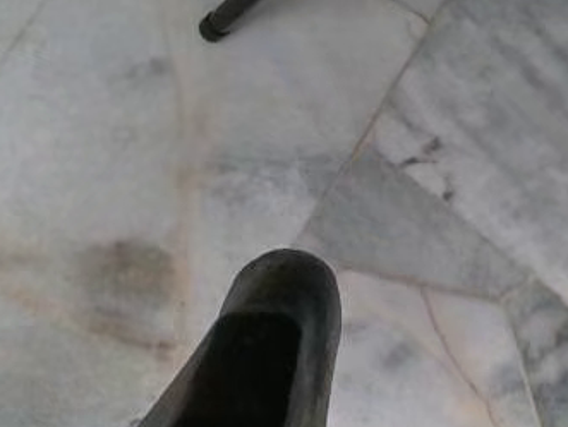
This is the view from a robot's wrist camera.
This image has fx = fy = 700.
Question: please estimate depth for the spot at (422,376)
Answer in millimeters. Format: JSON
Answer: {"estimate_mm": 674}

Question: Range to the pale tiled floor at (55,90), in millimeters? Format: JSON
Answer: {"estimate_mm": 693}

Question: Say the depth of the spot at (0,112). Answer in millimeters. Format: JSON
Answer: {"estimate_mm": 692}

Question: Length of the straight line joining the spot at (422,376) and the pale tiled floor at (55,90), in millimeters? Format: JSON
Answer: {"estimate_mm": 450}

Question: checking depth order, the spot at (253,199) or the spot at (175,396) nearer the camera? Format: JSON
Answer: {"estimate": "spot at (175,396)"}

